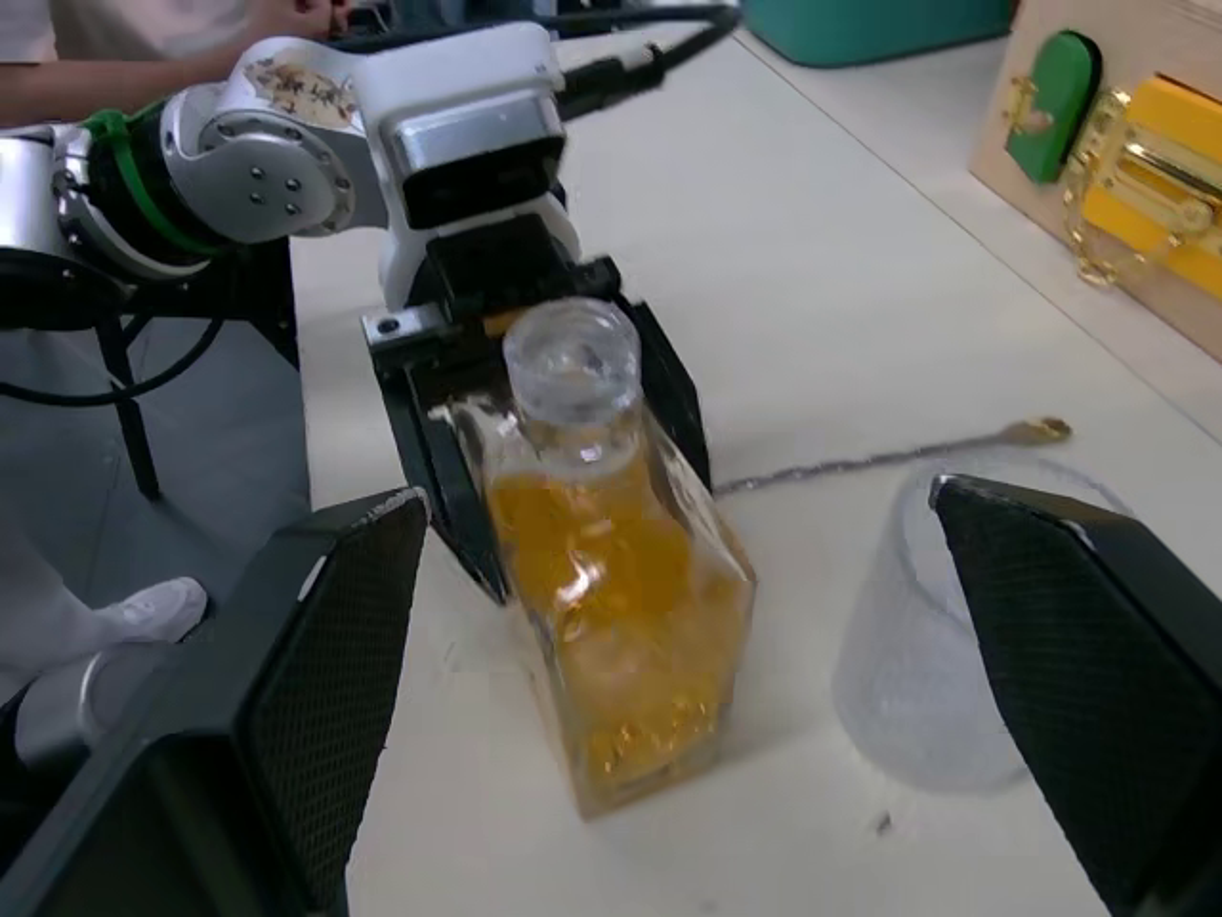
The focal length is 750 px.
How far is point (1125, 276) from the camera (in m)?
0.387
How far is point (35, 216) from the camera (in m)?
0.281
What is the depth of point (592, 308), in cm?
15.4
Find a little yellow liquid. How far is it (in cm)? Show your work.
Location: (642, 610)
Opposite edges: (551, 640), (744, 579)
Size in the image = √((744 − 551)² + (640 − 579)²) = 202 px
True size ≈ 5.0 cm
Depth = focal length × true size / size in the image = 750 × 5.0 / 202 = 18.6 cm
